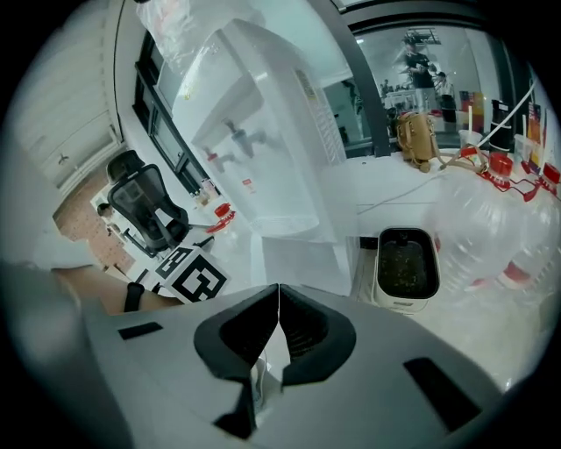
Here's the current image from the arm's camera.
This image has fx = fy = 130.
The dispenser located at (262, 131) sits 20.0 centimeters from the camera.
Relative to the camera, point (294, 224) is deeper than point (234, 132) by 12.3 centimeters.
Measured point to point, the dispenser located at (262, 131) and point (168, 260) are 24.7 centimeters apart.
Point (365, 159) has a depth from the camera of 55.6 centimeters.
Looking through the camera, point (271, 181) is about 29.2 centimeters away.
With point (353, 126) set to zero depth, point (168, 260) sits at -59.9 centimeters.
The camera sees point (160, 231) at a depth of 89.6 centimeters.
